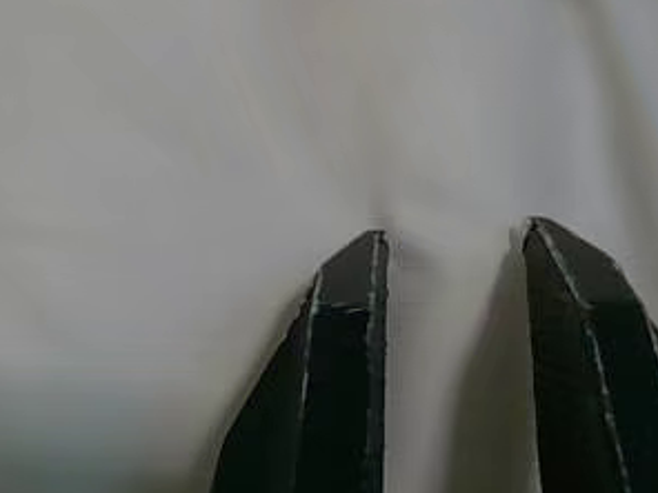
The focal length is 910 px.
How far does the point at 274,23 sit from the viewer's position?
4.91 inches

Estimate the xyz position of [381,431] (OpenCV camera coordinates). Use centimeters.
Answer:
(0.4, 1.6, 8.1)

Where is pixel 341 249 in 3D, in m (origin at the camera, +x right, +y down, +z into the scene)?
(0.001, 0.000, 0.102)

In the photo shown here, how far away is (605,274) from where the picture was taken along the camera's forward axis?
0.312ft

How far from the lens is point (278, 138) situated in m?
0.12

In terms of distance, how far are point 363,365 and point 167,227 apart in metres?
0.04

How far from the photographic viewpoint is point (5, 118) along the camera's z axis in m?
0.11

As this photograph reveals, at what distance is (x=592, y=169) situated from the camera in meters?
0.15

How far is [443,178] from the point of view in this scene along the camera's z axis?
115mm

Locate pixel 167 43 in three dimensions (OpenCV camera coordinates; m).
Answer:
(-0.022, -0.028, 0.121)

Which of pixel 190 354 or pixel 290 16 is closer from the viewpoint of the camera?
pixel 190 354

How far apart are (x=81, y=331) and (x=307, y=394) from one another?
34mm

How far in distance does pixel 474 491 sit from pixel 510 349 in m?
0.02

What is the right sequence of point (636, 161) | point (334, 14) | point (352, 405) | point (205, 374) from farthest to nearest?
point (636, 161) > point (334, 14) > point (205, 374) > point (352, 405)

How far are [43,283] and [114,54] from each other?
0.03 m

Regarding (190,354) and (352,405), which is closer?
(352,405)

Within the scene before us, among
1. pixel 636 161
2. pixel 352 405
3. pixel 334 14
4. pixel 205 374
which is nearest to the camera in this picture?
pixel 352 405

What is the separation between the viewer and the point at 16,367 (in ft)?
0.33

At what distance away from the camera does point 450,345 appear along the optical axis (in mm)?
108

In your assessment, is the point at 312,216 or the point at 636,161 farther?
the point at 636,161

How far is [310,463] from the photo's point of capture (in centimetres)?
7.6

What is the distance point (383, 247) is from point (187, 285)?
24 millimetres

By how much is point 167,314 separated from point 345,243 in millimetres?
23
